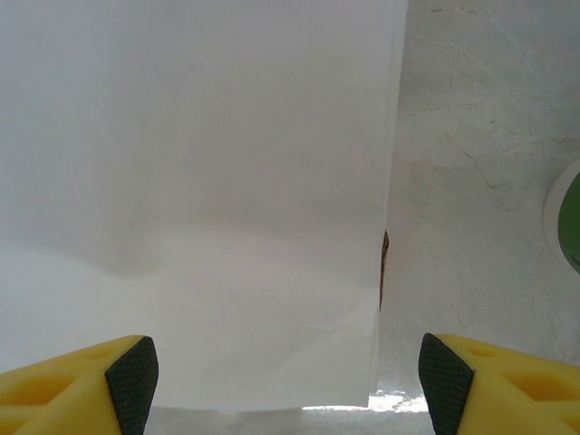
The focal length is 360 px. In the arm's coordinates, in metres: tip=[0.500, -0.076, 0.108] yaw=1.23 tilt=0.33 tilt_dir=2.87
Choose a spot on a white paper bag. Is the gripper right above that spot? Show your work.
White paper bag: at (194, 149)
Where the gripper would land: (289, 317)
Gap right in the picture: about -0.043 m
Gap up in the picture: about 0.058 m
Picture right, in the arm's axes = (cos(yaw), sin(yaw)) = (cos(1.23), sin(1.23)) = (0.334, 0.942)
Picture up, in the arm's axes = (-sin(yaw), cos(yaw)) = (-0.942, 0.334)
Move = gap right * picture right + gap up * picture up = -0.043 * (0.334, 0.942) + 0.058 * (-0.942, 0.334) = (-0.069, -0.021) m
New position = tip + move = (0.500, -0.076) + (-0.069, -0.021) = (0.431, -0.097) m
Distance to move = sqrt((-0.069)^2 + (-0.021)^2) = 0.072 m
Lined up (within 0.02 m)? 0.072 >= 0.02, so no
